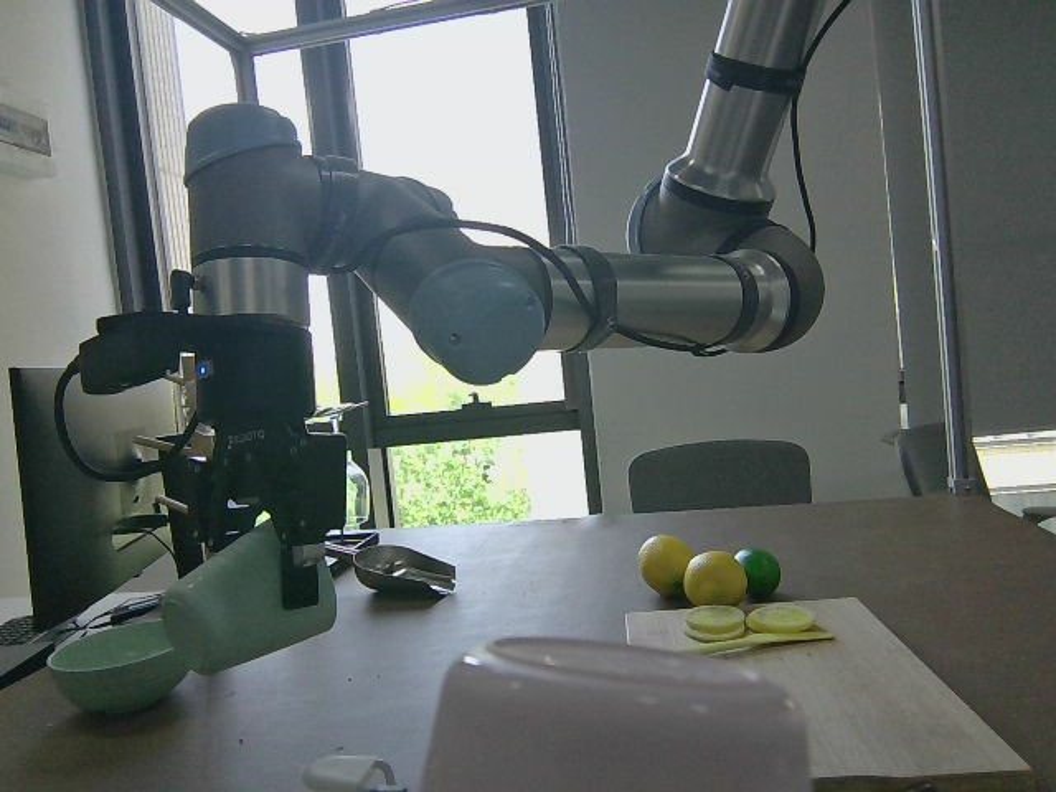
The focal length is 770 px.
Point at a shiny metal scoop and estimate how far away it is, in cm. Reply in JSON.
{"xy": [386, 568], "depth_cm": 106.8}
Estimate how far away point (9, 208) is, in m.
2.452
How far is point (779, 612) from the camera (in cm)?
73.7
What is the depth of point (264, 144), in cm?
48.8
